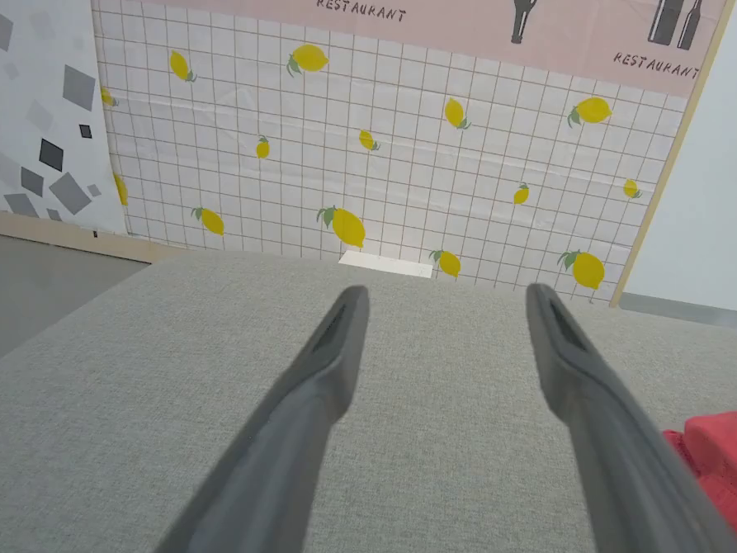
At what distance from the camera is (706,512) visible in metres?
0.048

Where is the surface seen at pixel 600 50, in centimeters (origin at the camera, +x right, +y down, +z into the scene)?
(44.7, -44.1, 70.5)

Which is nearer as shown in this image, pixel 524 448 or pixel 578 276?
pixel 524 448

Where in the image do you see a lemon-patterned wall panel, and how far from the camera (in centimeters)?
(366, 152), 89.5 centimeters

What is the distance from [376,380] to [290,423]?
0.777 ft

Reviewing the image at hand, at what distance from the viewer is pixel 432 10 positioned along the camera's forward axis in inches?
29.22

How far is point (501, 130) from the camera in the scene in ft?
2.657

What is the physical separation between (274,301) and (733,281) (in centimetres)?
124.0

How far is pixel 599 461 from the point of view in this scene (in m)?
0.060

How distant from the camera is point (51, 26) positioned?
2.996ft

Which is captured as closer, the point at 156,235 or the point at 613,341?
the point at 613,341

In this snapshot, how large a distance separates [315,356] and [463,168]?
2.789ft

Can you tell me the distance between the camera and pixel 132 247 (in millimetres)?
1157

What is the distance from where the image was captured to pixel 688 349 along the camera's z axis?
36.4cm

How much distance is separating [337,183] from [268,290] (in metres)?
0.575

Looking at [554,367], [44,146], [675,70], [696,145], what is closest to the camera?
[554,367]

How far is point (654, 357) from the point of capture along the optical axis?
0.343 m

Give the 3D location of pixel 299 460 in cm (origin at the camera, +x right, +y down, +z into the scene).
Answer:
(-1.1, 3.0, 6.8)
